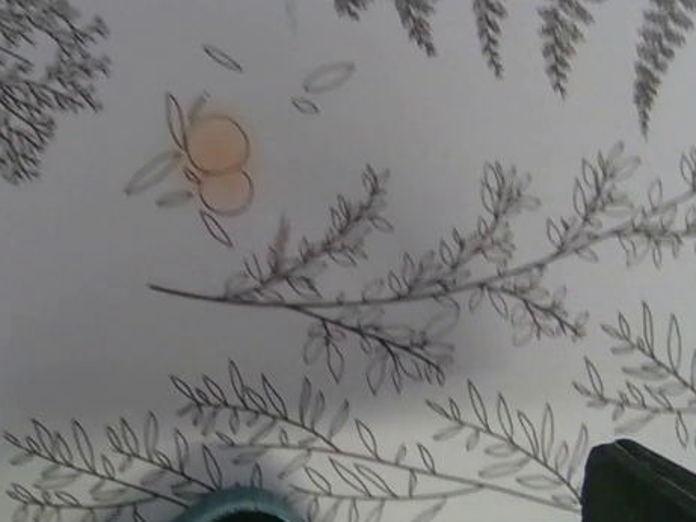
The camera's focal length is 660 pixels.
Q1. How far does pixel (544, 20) sit from pixel (477, 136), in mm? Number only.
A1. 24

Q2. Tell me how far it is between pixel (50, 44) and pixel (400, 44). (in mm) Number only.
A2. 57

Q3. How far is pixel (568, 23) from where the picture was taken, in mm? Number only.
A3. 120

Q4. Need depth of pixel (98, 365) from the camera. (in mm) Number only.
A4. 102

Q5. please estimate depth for pixel (400, 44)
(in mm) Number only.
A5. 112

Q6. Which is nearest the camera out of pixel (50, 44) and pixel (663, 187)?
A6. pixel (50, 44)

Q7. How far is pixel (544, 20) from where the picture was taken, in mm? Number only.
A7. 118

